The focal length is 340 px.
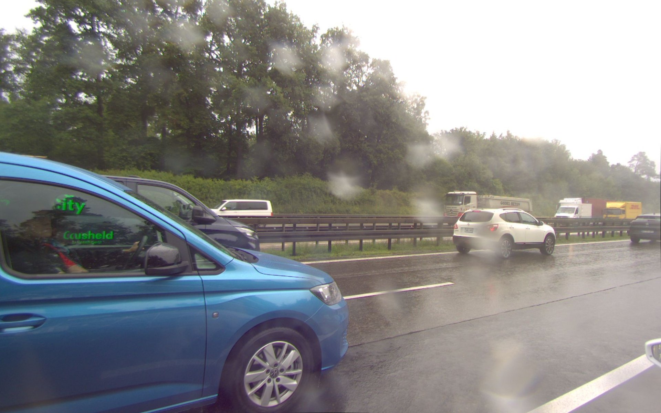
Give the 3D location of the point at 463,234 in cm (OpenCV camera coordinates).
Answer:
(432, 82, 1125)

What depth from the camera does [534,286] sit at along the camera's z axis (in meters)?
11.6

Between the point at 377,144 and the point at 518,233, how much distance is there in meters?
46.8

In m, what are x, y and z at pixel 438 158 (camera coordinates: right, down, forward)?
(22.47, -10.35, 72.60)

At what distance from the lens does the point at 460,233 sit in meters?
11.2

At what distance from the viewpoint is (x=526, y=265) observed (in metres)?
11.7

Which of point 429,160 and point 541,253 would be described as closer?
point 541,253

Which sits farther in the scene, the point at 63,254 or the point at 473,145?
the point at 473,145

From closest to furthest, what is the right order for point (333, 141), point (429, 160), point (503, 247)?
point (503, 247)
point (333, 141)
point (429, 160)

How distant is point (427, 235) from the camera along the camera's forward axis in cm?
1448

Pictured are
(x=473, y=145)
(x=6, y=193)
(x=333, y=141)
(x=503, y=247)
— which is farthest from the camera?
(x=473, y=145)

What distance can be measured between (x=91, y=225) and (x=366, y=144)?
54.1 metres

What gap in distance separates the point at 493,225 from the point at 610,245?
13.5 meters

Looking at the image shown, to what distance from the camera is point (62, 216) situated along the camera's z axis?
188 cm

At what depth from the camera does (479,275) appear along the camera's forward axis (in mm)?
10660

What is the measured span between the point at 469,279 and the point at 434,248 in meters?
1.69

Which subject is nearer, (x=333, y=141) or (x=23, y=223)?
(x=23, y=223)

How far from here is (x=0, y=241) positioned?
2.56 m

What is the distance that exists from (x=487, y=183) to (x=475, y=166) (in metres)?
6.04

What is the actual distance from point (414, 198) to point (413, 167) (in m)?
9.03

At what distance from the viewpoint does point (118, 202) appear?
6.79 ft

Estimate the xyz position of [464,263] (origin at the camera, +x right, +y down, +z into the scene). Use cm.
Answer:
(429, 172, 1103)

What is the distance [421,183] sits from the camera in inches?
2683
